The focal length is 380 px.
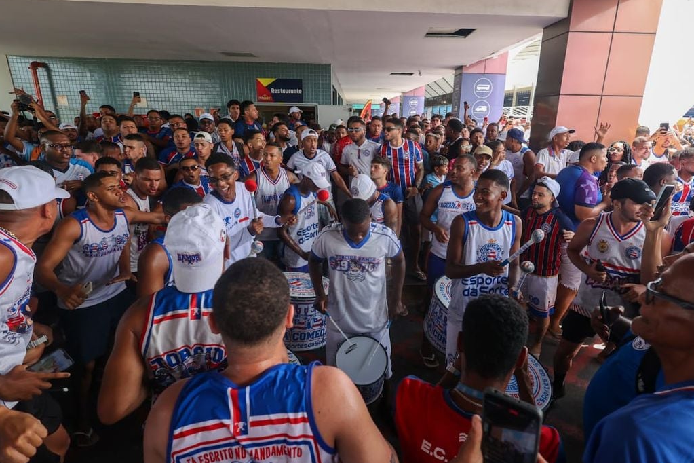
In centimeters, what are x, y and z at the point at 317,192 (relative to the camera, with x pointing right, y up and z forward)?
(-37, 50, 485)

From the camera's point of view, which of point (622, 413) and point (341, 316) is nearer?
point (622, 413)

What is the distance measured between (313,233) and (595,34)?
271 inches

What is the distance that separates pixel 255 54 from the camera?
12.1 metres

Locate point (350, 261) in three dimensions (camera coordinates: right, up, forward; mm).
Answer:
(37, -254, 3287)

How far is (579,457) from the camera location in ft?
9.74

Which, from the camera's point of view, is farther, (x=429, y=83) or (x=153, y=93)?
(x=429, y=83)

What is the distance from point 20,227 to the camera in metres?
2.30

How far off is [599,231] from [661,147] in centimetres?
556

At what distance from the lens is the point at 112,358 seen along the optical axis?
1.93m

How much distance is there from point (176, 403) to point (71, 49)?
14.4m

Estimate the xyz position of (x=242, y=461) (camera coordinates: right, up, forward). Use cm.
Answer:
(-37, -83, 141)

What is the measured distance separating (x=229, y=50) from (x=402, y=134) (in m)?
6.20

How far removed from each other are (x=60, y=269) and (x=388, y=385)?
122 inches

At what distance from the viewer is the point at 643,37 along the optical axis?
7.08 metres

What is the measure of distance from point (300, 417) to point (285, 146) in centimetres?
752

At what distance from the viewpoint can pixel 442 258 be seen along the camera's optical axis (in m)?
4.54

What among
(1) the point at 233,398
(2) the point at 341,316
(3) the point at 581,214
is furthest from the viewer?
(3) the point at 581,214

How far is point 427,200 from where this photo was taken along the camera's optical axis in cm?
481

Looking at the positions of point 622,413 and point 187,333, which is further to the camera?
point 187,333

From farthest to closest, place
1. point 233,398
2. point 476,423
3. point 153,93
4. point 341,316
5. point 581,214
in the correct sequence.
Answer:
point 153,93
point 581,214
point 341,316
point 233,398
point 476,423

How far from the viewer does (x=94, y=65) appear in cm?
1354

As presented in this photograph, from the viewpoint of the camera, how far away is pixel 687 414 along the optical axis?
1.05 metres
